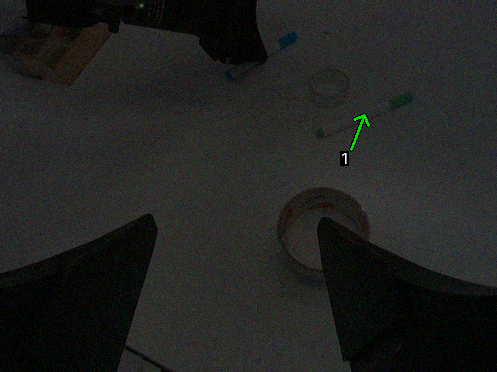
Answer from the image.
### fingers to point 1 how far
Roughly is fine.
28 cm

